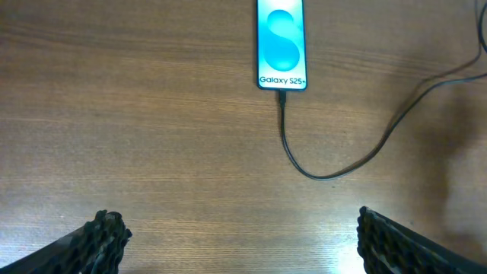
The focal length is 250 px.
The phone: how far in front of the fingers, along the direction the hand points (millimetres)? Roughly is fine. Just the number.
332

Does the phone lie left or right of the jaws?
right

